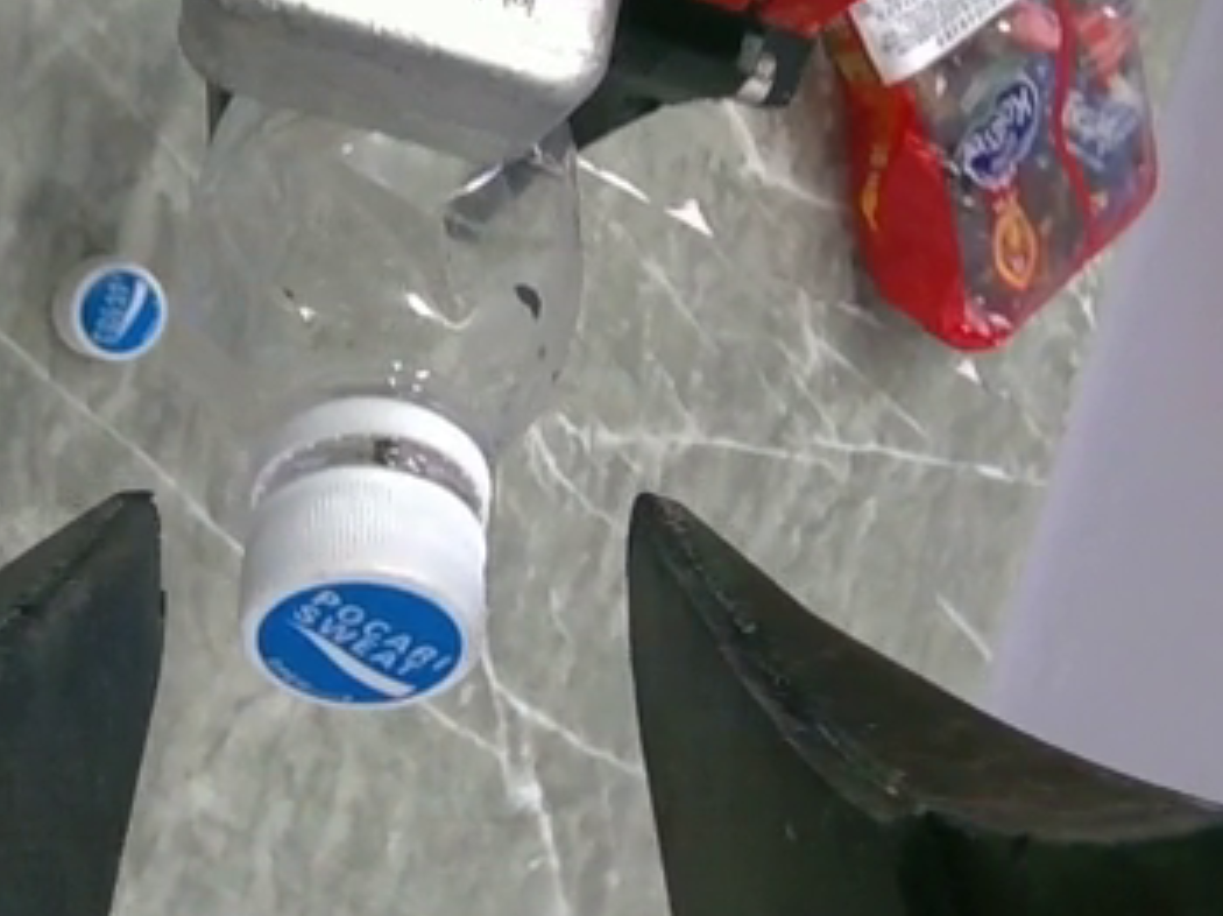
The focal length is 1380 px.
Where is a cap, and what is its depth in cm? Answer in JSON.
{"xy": [113, 305], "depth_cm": 40.1}
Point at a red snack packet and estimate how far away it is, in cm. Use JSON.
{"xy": [990, 54], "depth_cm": 53.9}
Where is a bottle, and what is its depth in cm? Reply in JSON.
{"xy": [386, 288], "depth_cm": 17.9}
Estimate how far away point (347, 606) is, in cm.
15.6
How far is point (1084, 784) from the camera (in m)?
0.073
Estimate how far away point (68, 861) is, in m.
0.114
